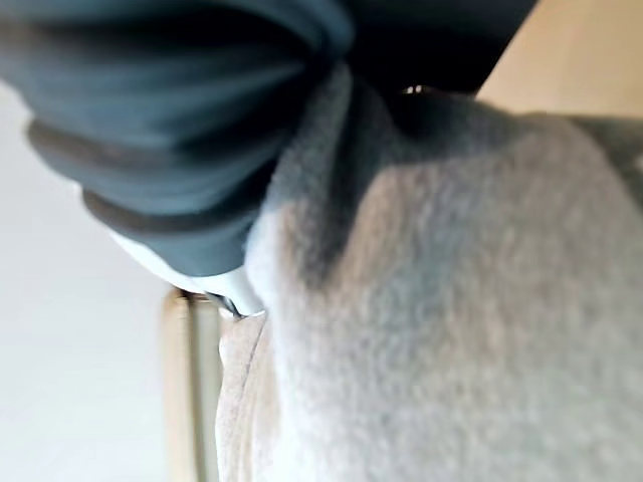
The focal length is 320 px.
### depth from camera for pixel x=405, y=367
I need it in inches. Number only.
2.9

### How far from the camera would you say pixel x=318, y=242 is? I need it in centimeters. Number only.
7.6

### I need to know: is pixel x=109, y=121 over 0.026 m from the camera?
yes

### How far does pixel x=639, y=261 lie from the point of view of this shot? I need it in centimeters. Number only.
6.2

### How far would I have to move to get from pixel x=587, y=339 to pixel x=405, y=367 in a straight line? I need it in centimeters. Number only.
3.6

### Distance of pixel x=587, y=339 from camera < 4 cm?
no

